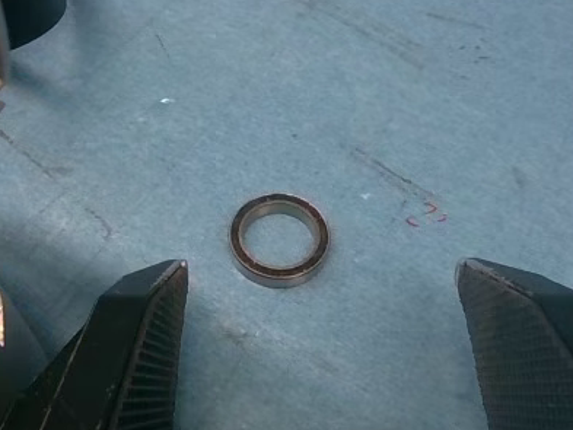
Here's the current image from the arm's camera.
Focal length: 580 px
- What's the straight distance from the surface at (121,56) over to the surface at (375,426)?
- Somewhere around 0.12 metres.
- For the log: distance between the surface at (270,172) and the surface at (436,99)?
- Roughly 0.05 metres in a straight line.
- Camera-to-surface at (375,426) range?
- 0.10 metres, roughly.
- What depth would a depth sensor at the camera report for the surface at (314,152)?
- 0.14 metres or so.
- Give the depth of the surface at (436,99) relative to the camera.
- It's about 0.16 metres away.
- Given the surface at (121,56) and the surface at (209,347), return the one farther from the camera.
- The more distant is the surface at (121,56).
